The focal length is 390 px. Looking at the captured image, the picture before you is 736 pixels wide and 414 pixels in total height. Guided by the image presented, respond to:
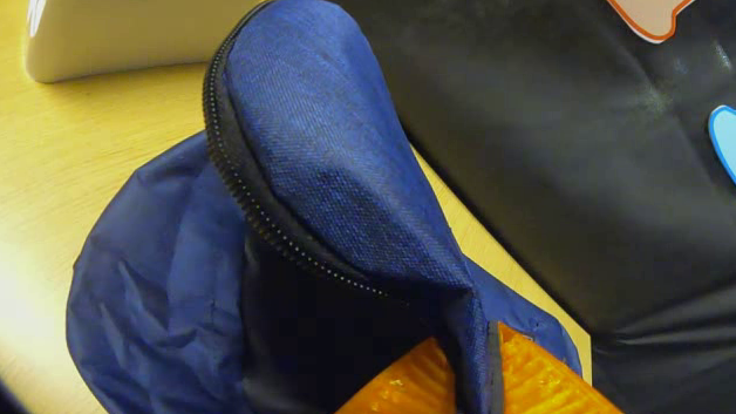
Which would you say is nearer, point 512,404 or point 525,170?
point 512,404

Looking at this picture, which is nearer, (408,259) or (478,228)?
(408,259)

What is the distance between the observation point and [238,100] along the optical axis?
0.10 m

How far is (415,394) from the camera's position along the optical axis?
0.09m

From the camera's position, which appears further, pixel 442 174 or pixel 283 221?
pixel 442 174

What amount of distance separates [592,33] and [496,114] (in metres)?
0.17

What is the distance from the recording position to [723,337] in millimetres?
405

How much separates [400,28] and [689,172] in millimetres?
447

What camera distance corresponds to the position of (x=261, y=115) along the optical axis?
0.309 ft

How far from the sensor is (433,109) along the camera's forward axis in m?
0.48

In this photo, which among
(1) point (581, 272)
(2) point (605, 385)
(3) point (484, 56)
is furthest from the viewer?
(2) point (605, 385)

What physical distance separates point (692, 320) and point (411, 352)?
61.6 centimetres

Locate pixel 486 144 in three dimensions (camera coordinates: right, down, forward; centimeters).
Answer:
(15.5, -9.2, 46.7)

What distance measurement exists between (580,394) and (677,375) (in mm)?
760

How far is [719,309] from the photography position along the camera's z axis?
391mm

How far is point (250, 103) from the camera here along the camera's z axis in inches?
3.74

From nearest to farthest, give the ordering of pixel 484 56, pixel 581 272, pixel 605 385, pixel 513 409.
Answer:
pixel 513 409 → pixel 484 56 → pixel 581 272 → pixel 605 385

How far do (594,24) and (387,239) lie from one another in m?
0.41

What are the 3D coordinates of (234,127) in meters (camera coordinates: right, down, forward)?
(-0.037, -0.022, 0.095)

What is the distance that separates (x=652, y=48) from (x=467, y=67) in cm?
23.4

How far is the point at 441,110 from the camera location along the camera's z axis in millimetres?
479

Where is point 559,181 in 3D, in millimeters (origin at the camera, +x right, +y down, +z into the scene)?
(246, -35, 437)

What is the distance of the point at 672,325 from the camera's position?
44.9 centimetres
